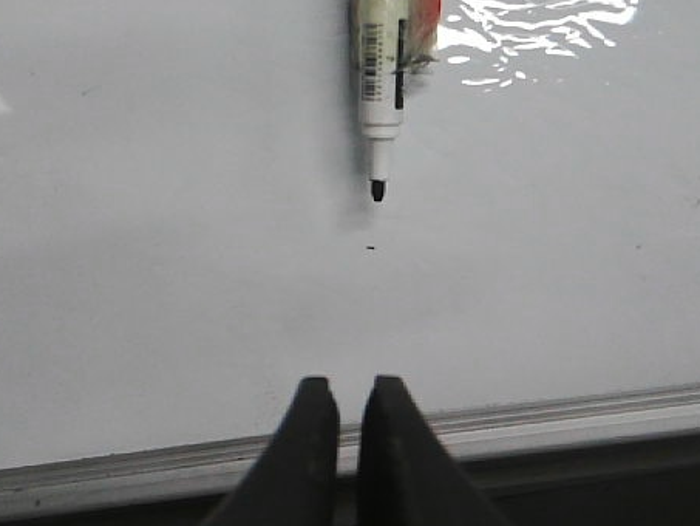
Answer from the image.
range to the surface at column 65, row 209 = 26.4 cm
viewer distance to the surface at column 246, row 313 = 27.8 cm
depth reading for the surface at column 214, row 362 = 28.3 cm
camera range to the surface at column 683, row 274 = 28.2 cm
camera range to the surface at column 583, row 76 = 25.8 cm
